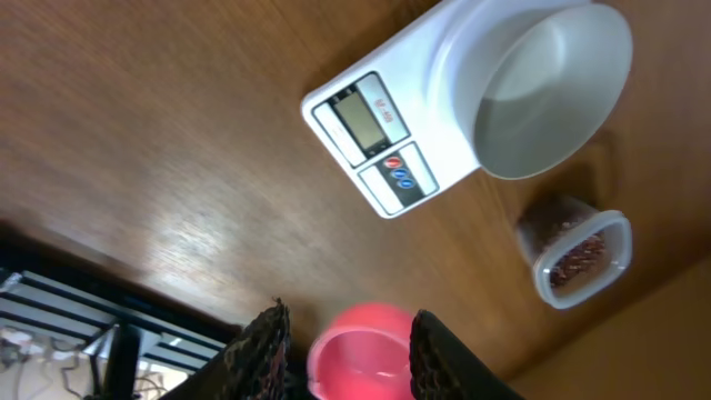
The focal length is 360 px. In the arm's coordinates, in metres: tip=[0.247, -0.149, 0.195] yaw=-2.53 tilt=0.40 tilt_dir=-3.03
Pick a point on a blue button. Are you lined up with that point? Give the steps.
Blue button: pixel (401, 172)
Where the gripper would land: (251, 79)
Error right in the image ≈ 0.114 m
Error up in the image ≈ -0.090 m
Image right, in the arm's axes = (cos(yaw), sin(yaw)) = (cos(-2.53), sin(-2.53)) = (-0.819, -0.574)
Image up, in the arm's axes = (-sin(yaw), cos(yaw)) = (0.574, -0.819)
Move = error right · image right + error up · image up = 0.114 · (-0.819, -0.574) + (-0.090) · (0.574, -0.819) = (-0.145, 0.008) m
Target = tip + move = (0.247, -0.149) + (-0.145, 0.008) = (0.102, -0.141) m
Distance to move = √((-0.145)² + 0.008²) = 0.145 m
Lined up (within 0.02 m)? 0.145 ≥ 0.02, so no
